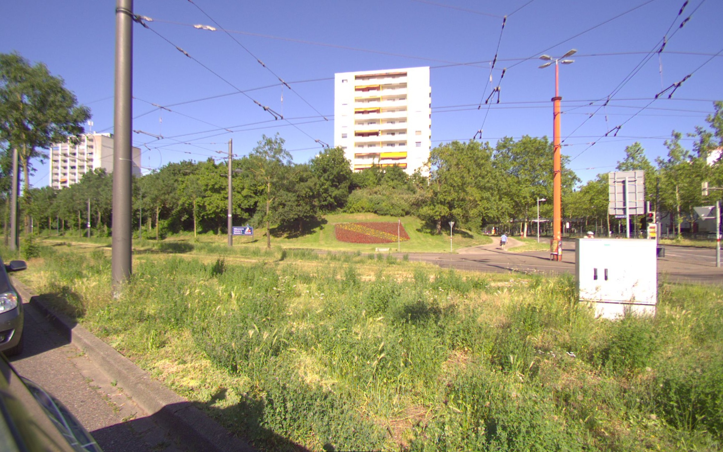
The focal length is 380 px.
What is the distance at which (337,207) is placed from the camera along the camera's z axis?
54455mm

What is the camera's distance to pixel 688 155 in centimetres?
4415

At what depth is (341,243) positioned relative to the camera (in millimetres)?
43499

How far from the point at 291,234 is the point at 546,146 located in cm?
4916

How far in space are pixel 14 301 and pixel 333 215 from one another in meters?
49.5

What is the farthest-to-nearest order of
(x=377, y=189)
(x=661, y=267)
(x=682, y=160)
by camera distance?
(x=377, y=189)
(x=682, y=160)
(x=661, y=267)

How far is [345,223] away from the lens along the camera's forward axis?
51.3 m

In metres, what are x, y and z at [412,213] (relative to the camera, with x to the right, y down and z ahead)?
(8.12, -1.52, 54.11)

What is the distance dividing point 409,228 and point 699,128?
31.4 m

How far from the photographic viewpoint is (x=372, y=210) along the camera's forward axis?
178ft

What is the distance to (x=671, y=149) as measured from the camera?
4408 cm

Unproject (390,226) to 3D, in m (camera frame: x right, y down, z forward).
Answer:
(4.58, 0.26, 49.49)

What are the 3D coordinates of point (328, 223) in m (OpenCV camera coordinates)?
(-3.69, -0.16, 51.47)

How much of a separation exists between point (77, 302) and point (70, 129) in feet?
39.7

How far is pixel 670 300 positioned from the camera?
6.91 metres

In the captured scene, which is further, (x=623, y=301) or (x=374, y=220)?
(x=374, y=220)

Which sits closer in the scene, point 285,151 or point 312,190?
point 285,151

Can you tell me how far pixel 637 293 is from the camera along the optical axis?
20.8ft

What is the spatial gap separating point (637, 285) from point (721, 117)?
43.6m

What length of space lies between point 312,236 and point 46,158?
27464 mm

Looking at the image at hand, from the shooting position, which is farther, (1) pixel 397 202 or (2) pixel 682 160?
(1) pixel 397 202

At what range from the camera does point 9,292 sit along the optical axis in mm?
4446

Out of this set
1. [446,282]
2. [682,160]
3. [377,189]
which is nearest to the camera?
[446,282]
